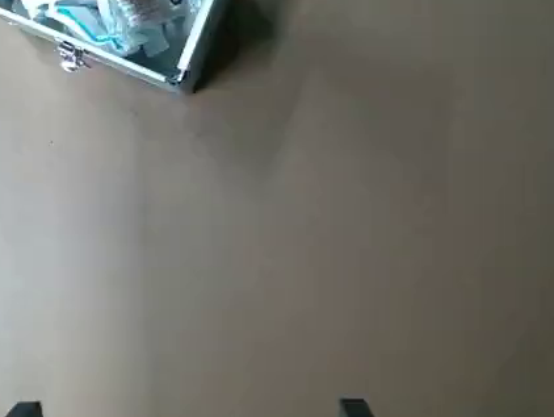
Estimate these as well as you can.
Operator: am i right that pixel (189, 88) is further from camera than pixel (464, 400)
Robot: No.
Operator: How far is pixel (218, 395) from pixel (390, 183)?
Robot: 36.3 centimeters.
Operator: Determine the distance from pixel (356, 291) to pixel (189, 88).
Robot: 33.5 centimeters.
Operator: How far does the camera sit from pixel (218, 395)?
Robot: 68.1 centimeters.
Operator: What's the camera depth reading for pixel (495, 336)?
Robot: 69.9 centimeters.
Operator: What's the camera's distance to pixel (390, 183)?
Robot: 66.7 centimeters.
